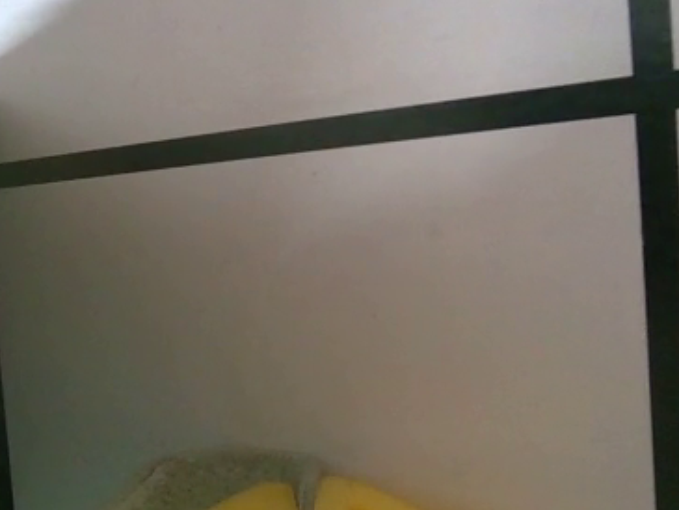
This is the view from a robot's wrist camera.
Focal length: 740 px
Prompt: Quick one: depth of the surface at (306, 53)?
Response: about 3.6 inches

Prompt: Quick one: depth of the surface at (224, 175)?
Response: about 3.9 inches

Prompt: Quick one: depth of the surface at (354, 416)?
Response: about 3.7 inches

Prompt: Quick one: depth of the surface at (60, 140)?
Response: about 4.3 inches

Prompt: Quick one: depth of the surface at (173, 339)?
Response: about 4.1 inches

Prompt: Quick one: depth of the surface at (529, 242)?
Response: about 3.3 inches

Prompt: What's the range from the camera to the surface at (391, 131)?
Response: about 3.5 inches

